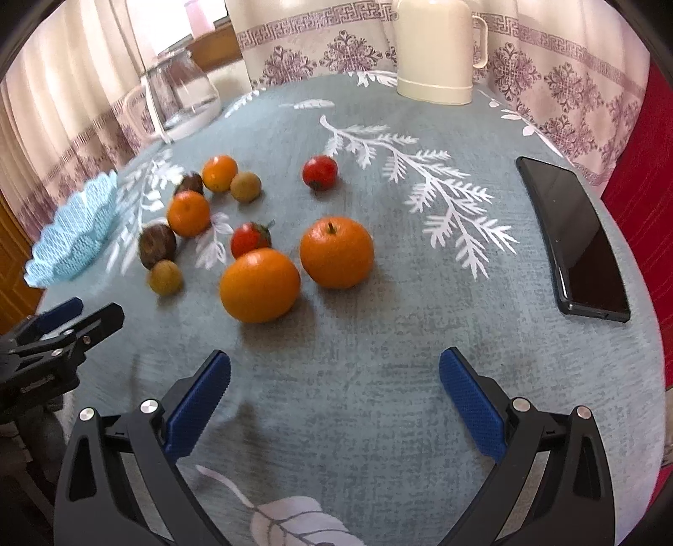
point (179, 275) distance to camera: 168 mm
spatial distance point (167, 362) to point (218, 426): 58 mm
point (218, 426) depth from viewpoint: 107 mm
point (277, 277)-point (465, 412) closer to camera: Point (465, 412)
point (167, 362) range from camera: 134 mm
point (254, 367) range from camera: 125 mm
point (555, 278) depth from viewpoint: 120 mm
